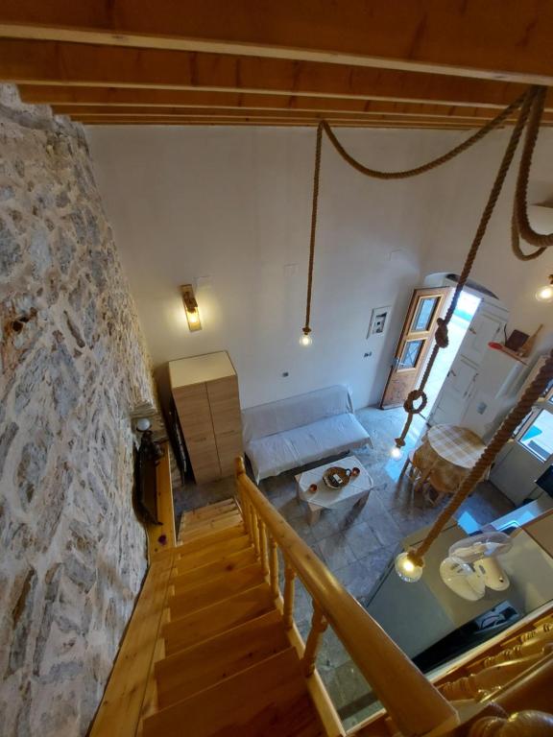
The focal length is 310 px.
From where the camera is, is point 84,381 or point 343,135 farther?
point 343,135

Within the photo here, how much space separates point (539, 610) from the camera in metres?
1.88

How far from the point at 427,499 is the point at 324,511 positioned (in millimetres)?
1433

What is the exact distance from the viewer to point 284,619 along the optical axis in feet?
4.81

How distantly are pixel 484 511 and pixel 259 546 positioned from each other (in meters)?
3.63

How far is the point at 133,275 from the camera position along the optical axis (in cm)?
316

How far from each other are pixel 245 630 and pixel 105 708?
1.97ft

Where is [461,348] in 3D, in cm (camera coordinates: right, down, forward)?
(265, -28, 439)

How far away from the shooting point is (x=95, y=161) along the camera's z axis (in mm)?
2557

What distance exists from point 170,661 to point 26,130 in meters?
2.43

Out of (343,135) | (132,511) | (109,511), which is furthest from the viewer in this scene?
(343,135)

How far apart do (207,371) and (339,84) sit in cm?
285

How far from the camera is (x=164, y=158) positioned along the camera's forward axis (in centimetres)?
273

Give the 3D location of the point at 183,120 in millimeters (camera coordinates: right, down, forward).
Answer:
(-724, -1940, 2395)

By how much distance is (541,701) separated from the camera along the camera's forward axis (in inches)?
20.1

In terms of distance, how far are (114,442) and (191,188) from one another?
95.8 inches

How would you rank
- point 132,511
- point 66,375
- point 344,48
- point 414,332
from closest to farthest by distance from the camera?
point 344,48, point 66,375, point 132,511, point 414,332

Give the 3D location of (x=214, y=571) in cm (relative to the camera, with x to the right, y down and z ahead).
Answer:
(-41, 136, 204)

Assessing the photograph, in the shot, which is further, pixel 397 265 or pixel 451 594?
pixel 397 265

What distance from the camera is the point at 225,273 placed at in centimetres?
347

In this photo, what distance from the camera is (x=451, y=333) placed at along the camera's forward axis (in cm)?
688

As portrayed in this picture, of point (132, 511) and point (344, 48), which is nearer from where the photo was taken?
point (344, 48)

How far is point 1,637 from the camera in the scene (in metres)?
0.65
